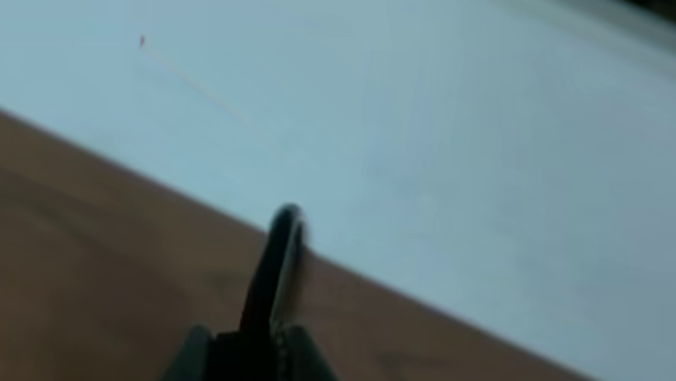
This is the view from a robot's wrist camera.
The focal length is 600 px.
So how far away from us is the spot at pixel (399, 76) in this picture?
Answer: 0.572m
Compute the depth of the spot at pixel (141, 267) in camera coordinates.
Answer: 0.591m
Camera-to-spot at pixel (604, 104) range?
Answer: 0.566m
